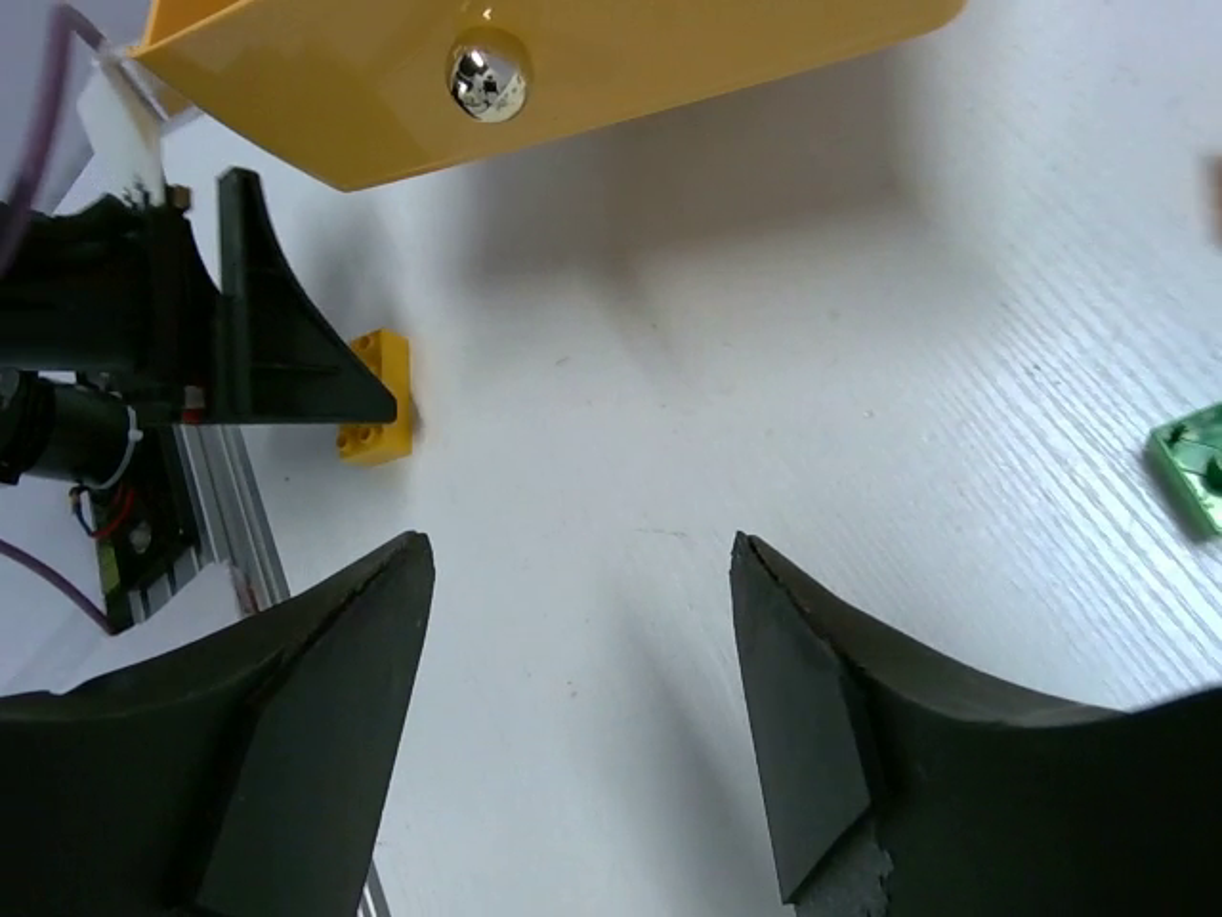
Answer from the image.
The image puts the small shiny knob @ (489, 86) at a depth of 8 in.
